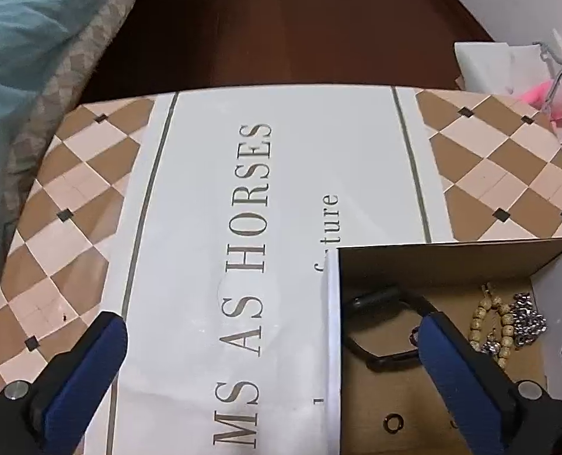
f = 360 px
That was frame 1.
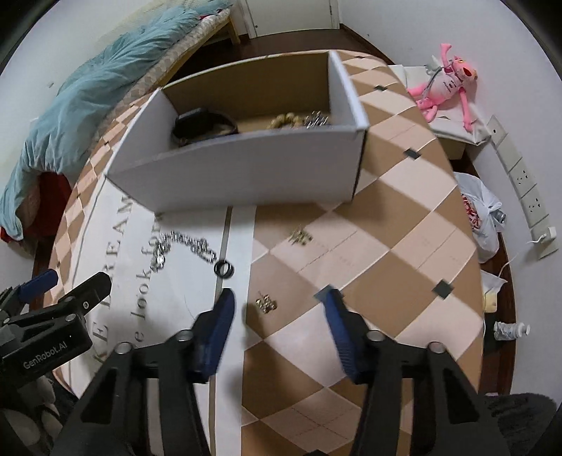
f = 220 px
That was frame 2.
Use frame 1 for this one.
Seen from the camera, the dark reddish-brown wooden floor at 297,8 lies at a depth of 121.9 cm.
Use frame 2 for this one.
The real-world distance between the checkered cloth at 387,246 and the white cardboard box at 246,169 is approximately 10.5 cm.
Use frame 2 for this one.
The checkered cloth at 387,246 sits 13.7 cm from the camera.
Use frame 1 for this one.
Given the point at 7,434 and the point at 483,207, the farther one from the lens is the point at 483,207.
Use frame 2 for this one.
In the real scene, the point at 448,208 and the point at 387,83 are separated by 19.3 cm, point to point.
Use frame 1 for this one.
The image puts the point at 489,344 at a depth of 21.3 cm.
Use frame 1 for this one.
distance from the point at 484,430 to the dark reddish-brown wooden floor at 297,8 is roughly 147.0 cm
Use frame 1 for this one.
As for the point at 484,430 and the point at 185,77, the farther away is the point at 185,77.
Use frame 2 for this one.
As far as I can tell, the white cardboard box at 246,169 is 12.3 cm from the camera.
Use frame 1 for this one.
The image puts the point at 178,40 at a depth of 114.2 cm.
